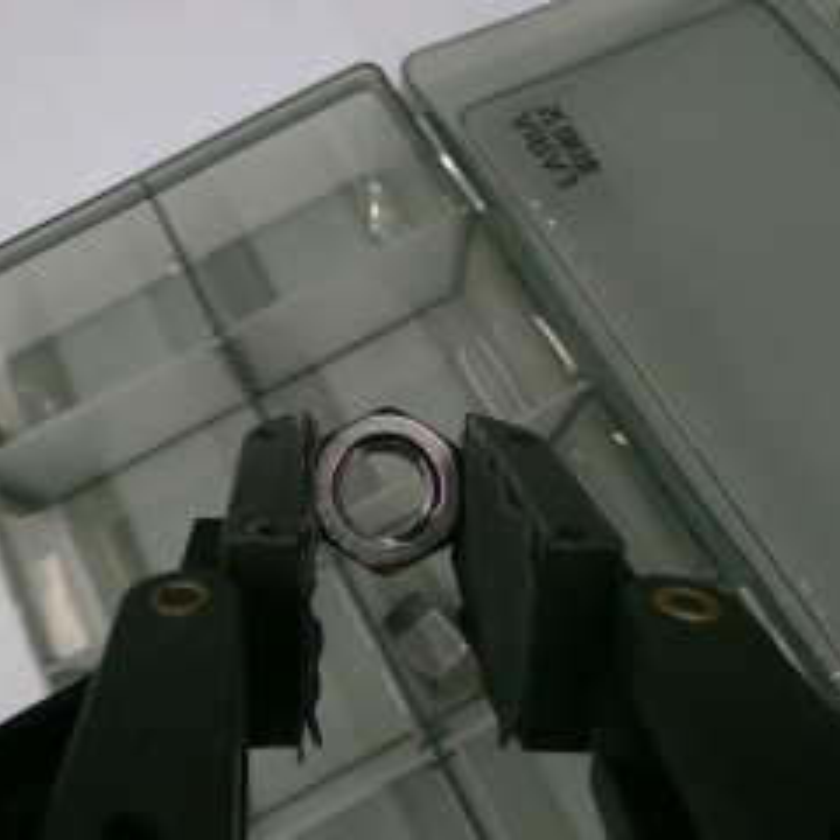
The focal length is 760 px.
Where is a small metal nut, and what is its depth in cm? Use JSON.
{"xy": [386, 432], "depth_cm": 9.9}
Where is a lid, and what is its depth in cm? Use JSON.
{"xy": [778, 215], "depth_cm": 20.9}
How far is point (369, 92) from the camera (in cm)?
19.1
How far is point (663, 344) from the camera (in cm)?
20.2
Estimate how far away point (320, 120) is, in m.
0.195
